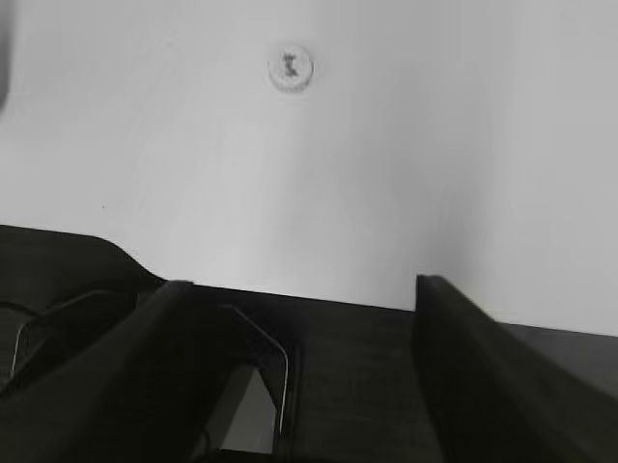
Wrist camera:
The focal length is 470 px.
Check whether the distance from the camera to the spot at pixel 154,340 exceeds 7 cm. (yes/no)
Yes.
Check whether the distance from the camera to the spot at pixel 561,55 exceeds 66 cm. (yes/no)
No.
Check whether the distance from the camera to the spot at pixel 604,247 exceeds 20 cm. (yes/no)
Yes.
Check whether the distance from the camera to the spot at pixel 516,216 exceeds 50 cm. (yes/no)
No.
